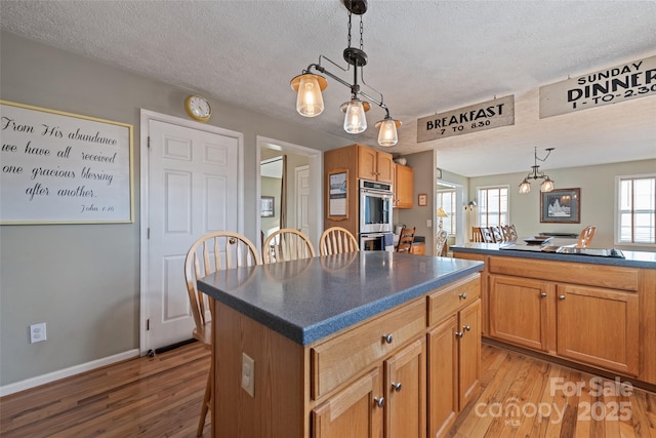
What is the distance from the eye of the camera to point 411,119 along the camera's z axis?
337 centimetres

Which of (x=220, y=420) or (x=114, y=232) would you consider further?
(x=114, y=232)

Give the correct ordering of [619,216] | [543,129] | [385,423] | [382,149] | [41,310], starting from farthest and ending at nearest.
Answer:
[619,216], [382,149], [543,129], [41,310], [385,423]

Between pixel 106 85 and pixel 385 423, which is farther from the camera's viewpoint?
pixel 106 85

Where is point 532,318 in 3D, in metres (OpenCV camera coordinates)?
(1.59, 0.77, 2.15)

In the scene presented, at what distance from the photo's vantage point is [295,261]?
5.69ft

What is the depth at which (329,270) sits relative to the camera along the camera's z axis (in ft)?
4.63

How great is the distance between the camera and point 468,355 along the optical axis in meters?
1.50

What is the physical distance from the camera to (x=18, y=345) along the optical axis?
5.97ft

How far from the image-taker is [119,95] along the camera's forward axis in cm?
220

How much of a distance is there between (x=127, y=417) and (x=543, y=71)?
3741mm

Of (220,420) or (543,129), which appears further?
(543,129)

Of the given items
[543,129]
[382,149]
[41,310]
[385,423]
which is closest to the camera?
[385,423]

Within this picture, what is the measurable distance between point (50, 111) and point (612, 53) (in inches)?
155

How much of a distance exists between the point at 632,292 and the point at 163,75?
3757 millimetres

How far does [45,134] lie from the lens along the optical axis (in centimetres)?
189

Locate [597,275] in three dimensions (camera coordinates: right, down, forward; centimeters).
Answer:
(183, 38, 189)

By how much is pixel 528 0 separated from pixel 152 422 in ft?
10.2

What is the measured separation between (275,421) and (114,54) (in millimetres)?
2587

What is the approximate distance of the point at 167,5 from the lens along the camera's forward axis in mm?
1564

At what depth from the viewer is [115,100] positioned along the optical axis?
2.18 m

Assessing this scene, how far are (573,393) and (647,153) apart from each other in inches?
240

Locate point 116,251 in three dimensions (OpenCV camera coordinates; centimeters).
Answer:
(-167, 26, 219)
